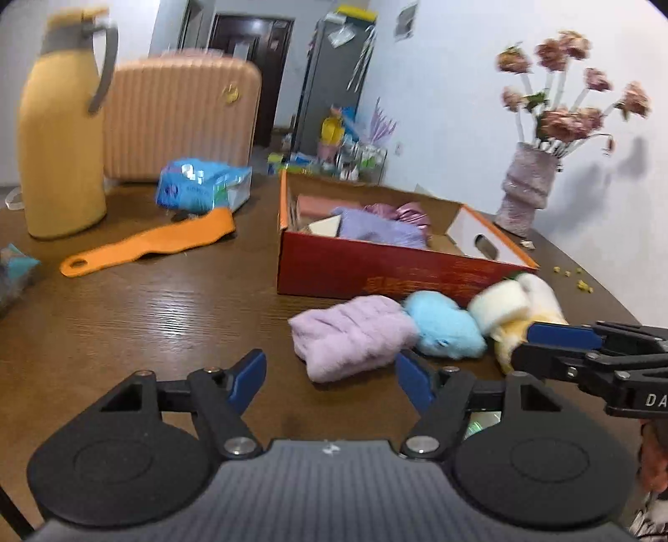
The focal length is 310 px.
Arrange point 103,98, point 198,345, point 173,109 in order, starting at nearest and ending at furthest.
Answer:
point 198,345 < point 103,98 < point 173,109

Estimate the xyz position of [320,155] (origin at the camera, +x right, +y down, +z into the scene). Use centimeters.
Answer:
(-11.6, -114.2, 274.2)

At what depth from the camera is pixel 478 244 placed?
0.473m

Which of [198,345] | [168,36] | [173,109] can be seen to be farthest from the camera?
[168,36]

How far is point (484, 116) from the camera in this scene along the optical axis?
111.2cm

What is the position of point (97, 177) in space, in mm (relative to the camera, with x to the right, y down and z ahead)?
(-333, -142, 331)

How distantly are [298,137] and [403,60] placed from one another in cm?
137.2

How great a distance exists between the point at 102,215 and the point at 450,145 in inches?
58.31

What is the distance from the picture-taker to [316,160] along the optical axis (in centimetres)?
282.8

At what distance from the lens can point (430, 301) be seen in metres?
0.282

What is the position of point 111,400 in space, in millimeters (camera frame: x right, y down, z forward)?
(-67, 37, 72)

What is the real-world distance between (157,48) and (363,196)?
2795mm

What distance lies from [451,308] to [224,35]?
4904 millimetres

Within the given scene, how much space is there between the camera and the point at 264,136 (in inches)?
168.29

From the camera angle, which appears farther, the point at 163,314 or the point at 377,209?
the point at 377,209

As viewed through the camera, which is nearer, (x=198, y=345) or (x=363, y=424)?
(x=363, y=424)

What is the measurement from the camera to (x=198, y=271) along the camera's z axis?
312mm

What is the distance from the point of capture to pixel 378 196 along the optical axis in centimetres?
49.5

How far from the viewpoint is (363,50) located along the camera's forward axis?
2422 mm

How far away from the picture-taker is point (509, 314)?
0.832 ft

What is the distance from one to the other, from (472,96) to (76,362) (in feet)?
5.241

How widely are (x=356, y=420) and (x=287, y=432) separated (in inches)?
1.99

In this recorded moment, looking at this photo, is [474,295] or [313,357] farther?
[474,295]
